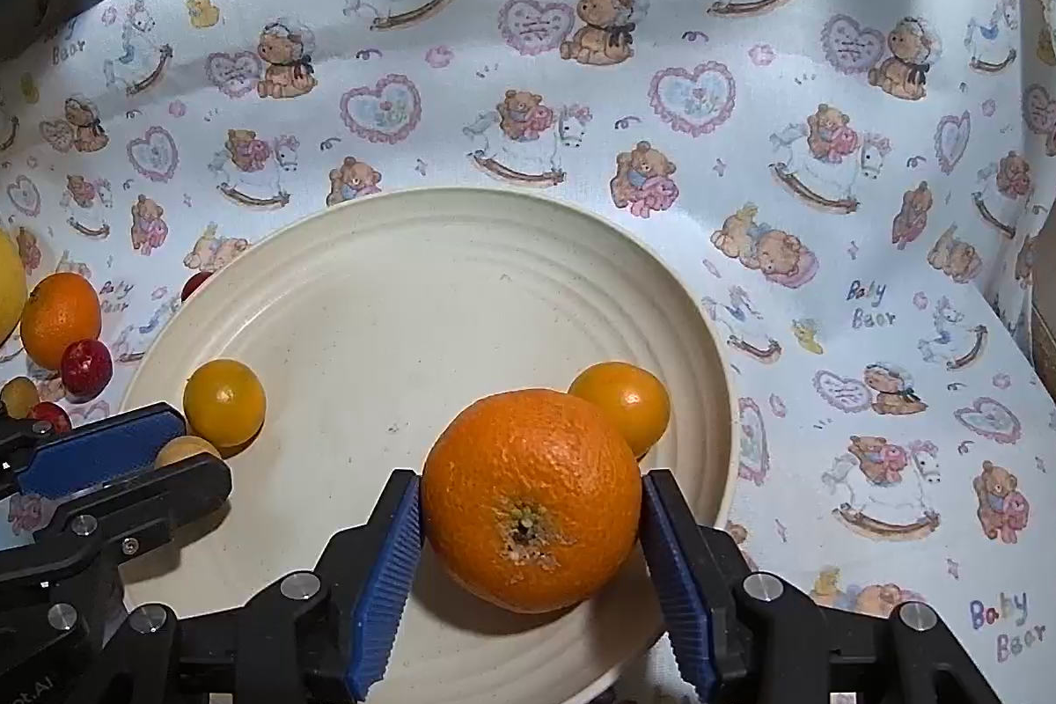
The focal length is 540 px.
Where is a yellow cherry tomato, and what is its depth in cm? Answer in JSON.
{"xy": [623, 390], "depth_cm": 13.8}
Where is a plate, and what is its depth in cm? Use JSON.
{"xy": [379, 315], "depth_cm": 19.2}
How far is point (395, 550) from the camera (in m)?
0.09
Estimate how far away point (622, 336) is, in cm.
17.6
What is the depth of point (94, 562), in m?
0.08
